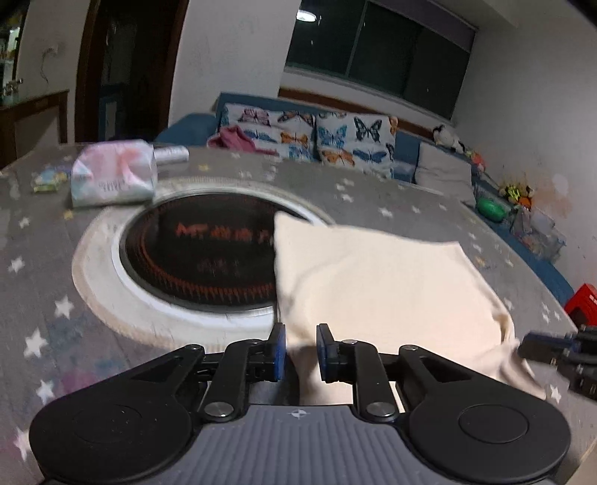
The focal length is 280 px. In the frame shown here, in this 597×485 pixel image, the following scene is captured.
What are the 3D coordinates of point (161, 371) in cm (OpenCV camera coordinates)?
(-4.4, 3.5, 7.6)

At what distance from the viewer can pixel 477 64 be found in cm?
202.2

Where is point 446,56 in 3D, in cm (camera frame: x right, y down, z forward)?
(165.6, -233.3, 214.2)

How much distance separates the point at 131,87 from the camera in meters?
2.512

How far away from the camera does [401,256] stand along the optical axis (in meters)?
0.332

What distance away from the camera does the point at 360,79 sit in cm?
232.2

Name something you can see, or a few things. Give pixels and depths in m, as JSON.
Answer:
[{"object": "cooktop", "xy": [202, 257], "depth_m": 0.263}, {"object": "silver can", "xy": [172, 154], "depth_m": 0.442}, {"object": "tissue pack", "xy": [112, 175], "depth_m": 0.274}, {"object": "cream garment", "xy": [381, 284], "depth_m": 0.279}]

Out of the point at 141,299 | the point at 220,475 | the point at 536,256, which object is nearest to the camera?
the point at 220,475

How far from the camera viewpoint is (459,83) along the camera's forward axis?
2357mm

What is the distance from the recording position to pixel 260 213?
36.2 cm

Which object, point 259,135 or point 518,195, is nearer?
point 259,135

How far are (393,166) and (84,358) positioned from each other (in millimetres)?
2240

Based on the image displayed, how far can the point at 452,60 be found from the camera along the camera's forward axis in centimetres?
217.3

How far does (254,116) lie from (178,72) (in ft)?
2.307

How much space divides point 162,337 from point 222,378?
127 mm

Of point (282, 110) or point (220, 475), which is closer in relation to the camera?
point (220, 475)

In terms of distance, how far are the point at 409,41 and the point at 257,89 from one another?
1.861m

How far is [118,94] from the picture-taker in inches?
90.32
